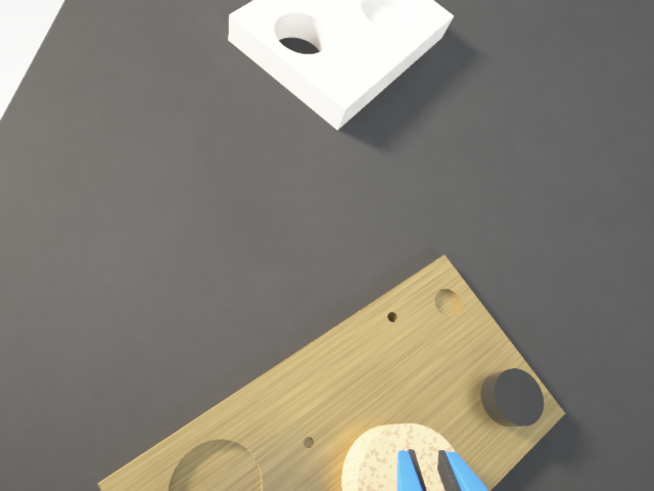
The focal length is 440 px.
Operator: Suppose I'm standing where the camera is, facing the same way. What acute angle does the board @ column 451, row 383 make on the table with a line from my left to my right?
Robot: 35 deg
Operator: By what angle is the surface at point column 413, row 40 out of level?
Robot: 1 deg
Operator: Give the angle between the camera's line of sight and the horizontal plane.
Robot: 63 deg
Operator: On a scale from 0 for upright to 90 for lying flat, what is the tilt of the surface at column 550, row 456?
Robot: 90 deg
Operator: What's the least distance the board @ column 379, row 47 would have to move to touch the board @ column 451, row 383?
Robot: 10 cm
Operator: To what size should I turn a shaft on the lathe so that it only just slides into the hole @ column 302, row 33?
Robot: 3 cm
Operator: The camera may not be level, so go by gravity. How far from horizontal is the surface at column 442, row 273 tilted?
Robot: 0 deg
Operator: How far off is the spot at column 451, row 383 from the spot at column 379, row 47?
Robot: 20 cm
